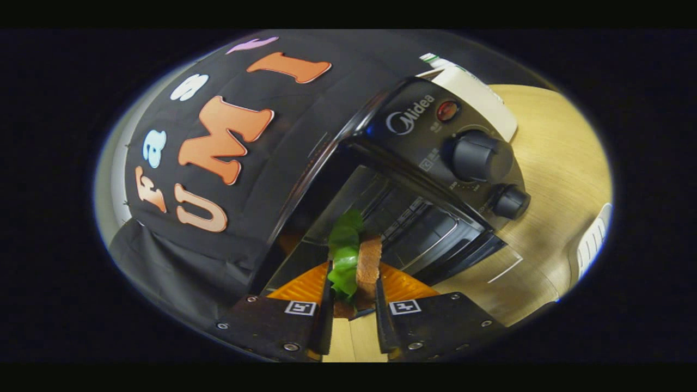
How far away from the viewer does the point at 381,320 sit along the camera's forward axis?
6.4 centimetres

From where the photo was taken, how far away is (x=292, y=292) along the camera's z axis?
8.7 centimetres

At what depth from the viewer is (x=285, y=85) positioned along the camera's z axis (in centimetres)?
40.2

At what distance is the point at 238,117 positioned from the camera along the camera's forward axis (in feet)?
1.379

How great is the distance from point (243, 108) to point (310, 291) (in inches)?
23.83

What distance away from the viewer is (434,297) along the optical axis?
0.225 feet

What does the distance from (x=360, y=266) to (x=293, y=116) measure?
0.539 metres

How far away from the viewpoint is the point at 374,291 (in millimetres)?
99

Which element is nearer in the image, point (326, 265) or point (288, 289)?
point (288, 289)

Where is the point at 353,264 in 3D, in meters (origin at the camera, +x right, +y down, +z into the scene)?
(0.000, 0.045, 0.110)

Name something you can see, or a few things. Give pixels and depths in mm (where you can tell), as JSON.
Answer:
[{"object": "red lamp", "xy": [447, 110]}, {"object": "sandwich", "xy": [356, 267], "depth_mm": 108}, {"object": "light wooden table", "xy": [550, 163]}, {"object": "black toaster oven", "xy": [425, 163]}, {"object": "shiny chamber", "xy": [403, 218]}]

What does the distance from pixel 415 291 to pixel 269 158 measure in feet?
1.912

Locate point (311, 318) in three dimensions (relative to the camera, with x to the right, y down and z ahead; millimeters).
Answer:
(-18, 57, 59)

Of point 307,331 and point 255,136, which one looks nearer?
point 307,331

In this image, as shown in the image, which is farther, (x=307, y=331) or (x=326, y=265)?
(x=326, y=265)

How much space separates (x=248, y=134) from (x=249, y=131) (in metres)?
0.013

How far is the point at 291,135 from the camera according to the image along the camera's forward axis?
1.646ft

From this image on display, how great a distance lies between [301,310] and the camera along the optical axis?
6.5cm
